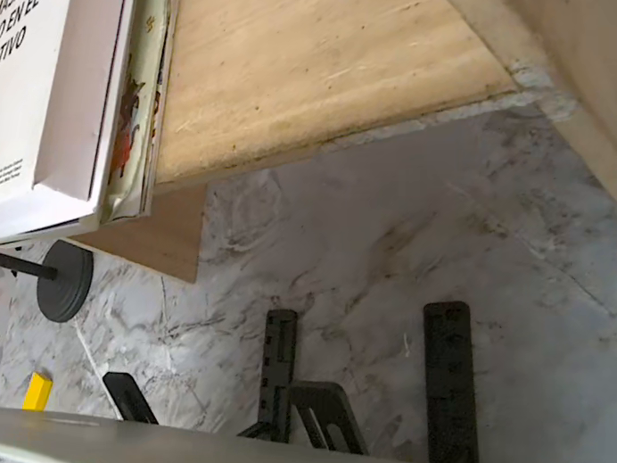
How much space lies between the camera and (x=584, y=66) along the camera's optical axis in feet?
0.876

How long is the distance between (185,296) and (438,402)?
274 millimetres

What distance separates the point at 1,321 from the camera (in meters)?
0.868

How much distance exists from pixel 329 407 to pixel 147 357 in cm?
36.8

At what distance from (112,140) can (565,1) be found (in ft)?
0.770

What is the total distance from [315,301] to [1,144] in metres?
0.291

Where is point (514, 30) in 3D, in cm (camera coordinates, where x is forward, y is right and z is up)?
(21.7, 6.1, 6.0)

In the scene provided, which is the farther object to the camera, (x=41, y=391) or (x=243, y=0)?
(x=41, y=391)

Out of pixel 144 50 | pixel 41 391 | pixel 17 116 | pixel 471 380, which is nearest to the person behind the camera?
pixel 17 116

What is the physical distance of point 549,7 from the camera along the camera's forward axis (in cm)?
23.7

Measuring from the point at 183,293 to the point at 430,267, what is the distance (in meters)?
0.259

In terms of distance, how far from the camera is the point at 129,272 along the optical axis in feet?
2.258

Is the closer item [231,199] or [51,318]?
[231,199]

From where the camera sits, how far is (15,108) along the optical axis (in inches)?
13.72

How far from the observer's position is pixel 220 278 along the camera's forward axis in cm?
60.2

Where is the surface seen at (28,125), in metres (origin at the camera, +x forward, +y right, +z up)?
(0.328, -0.167, 0.060)

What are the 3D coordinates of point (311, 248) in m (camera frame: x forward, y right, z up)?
(0.553, -0.004, -0.013)

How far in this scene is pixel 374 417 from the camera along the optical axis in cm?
48.0

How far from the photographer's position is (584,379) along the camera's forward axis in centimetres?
41.9

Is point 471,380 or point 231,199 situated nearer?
point 471,380

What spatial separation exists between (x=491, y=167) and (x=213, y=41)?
22.6 cm

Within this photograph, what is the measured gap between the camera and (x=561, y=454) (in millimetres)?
414

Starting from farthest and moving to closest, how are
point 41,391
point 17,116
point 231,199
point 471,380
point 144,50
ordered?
point 41,391, point 231,199, point 471,380, point 144,50, point 17,116
